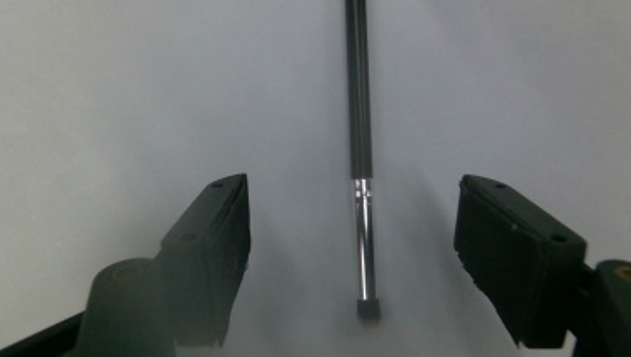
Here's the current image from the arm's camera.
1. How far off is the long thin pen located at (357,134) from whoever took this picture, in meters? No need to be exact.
approx. 0.12 m
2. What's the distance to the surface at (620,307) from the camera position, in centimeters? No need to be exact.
approx. 5 cm
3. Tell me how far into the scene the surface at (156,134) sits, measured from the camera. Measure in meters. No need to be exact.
approx. 0.13 m
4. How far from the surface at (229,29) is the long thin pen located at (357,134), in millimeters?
approx. 60 mm
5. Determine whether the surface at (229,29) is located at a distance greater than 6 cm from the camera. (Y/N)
Y
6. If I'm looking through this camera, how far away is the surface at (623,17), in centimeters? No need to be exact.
approx. 12 cm
